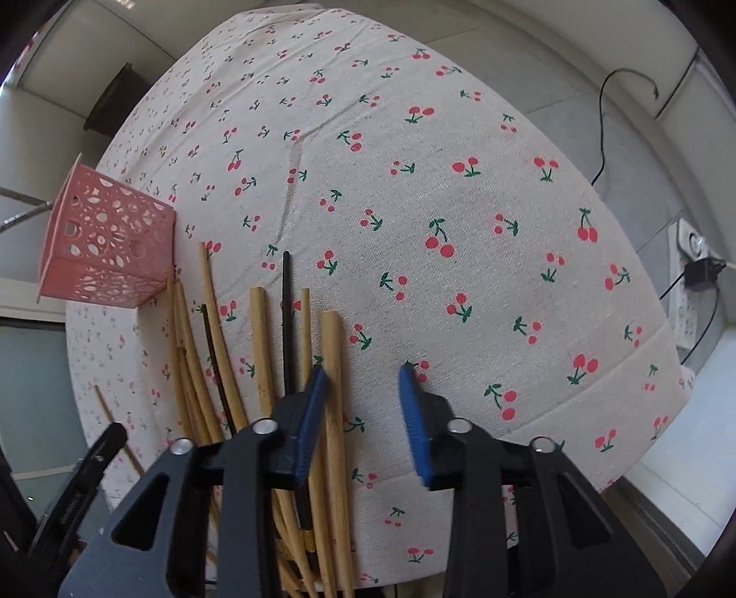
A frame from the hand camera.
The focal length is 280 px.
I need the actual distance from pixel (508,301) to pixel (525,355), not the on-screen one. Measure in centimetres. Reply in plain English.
Estimated: 2.5 centimetres.
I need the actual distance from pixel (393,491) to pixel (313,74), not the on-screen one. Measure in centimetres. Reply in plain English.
Estimated: 27.4 centimetres.
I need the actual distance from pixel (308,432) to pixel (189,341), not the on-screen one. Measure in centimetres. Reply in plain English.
Estimated: 13.2 centimetres.
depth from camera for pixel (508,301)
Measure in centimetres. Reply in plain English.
That's 11.3 centimetres.
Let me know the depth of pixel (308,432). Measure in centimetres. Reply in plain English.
7.9 centimetres from the camera.
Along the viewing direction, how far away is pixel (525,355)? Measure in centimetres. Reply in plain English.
10.9 centimetres.
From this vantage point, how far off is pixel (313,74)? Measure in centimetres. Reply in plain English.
15.9 centimetres or so.
